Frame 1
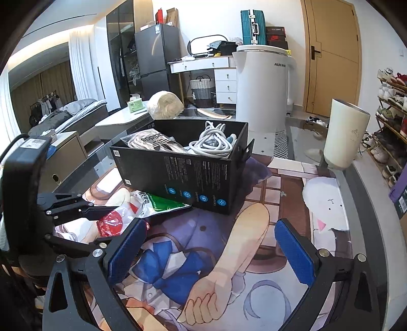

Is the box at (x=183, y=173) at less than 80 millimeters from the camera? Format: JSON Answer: {"value": false}
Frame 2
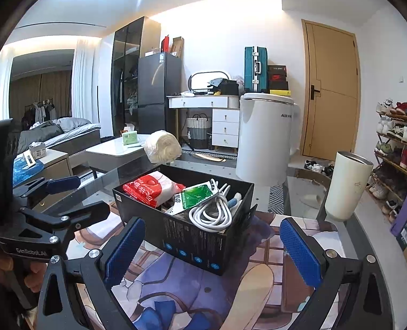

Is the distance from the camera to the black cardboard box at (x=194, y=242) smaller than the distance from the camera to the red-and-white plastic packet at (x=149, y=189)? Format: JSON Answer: {"value": true}
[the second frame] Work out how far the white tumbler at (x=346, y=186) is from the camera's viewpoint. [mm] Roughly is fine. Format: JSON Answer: {"value_mm": 207}
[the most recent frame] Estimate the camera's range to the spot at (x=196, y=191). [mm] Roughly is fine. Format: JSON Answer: {"value_mm": 210}
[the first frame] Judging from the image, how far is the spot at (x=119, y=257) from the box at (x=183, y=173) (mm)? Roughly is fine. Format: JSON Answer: {"value_mm": 115}
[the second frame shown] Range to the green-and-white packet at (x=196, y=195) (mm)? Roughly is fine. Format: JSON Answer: {"value_mm": 202}
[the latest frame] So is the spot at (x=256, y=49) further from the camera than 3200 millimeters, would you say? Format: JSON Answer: {"value": false}
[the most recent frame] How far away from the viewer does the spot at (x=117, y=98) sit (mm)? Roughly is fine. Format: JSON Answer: {"value_mm": 2638}
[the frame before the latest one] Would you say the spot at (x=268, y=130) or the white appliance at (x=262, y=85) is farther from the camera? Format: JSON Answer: {"value": "spot at (x=268, y=130)"}
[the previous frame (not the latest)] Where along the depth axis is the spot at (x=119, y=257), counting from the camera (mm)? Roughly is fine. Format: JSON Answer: {"value_mm": 64}
